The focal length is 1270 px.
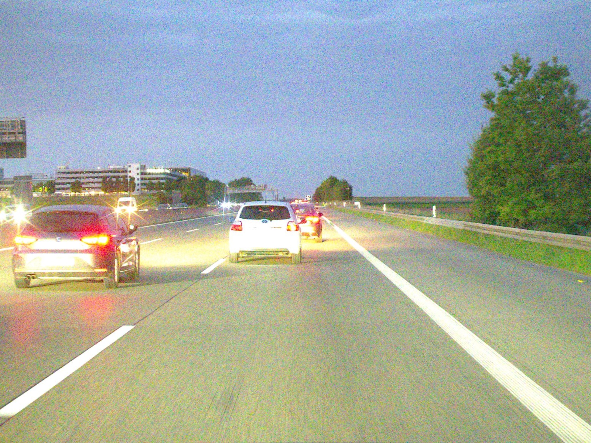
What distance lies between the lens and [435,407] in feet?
30.9

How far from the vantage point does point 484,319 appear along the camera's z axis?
53.7 feet

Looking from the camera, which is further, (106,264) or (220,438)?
(106,264)

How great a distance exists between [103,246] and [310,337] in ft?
21.5

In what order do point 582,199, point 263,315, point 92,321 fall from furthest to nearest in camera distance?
point 582,199 → point 263,315 → point 92,321

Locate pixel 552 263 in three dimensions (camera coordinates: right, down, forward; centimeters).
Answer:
(616, 100, 3030)

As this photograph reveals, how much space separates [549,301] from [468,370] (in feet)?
26.3

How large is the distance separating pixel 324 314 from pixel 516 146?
125 feet

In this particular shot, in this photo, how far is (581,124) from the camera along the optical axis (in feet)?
171

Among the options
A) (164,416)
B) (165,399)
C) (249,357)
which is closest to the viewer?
(164,416)

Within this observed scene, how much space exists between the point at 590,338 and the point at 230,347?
13.4 feet

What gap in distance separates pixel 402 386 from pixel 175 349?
3332 mm

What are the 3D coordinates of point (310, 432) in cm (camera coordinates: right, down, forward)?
(10, 139, 842)

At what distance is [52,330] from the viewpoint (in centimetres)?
1492

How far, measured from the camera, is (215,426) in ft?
28.7

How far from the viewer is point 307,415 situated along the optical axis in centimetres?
915

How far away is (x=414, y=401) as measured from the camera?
969 centimetres

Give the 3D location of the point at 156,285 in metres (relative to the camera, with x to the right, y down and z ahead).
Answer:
(-2.50, 1.15, 22.75)

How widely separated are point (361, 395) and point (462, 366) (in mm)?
1889

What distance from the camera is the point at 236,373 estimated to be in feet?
37.3

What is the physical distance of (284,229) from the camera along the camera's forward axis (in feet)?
94.5

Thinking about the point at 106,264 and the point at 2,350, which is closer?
the point at 2,350

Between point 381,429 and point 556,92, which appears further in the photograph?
point 556,92
